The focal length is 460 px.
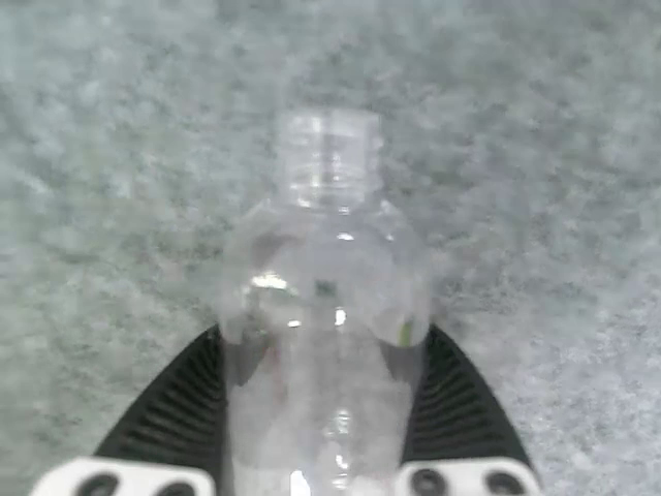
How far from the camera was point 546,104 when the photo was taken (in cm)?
10.0

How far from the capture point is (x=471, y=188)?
0.106m

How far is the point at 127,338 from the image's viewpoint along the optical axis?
12.0cm

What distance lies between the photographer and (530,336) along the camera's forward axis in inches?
4.78

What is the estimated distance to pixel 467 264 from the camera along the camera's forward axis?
11.4cm

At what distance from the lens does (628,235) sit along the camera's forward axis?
0.111m

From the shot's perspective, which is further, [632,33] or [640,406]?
[640,406]

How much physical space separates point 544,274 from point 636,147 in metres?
0.034

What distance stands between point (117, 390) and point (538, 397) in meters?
0.115

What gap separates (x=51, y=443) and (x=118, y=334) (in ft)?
0.146

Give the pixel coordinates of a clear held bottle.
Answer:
(326, 270)

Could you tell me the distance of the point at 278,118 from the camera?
0.329ft

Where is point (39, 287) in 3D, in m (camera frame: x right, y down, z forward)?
(-0.073, 0.010, 0.115)

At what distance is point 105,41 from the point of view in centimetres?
9.4

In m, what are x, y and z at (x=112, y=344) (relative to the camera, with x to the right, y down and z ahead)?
(-0.059, 0.025, 0.121)

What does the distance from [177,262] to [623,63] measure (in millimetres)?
108
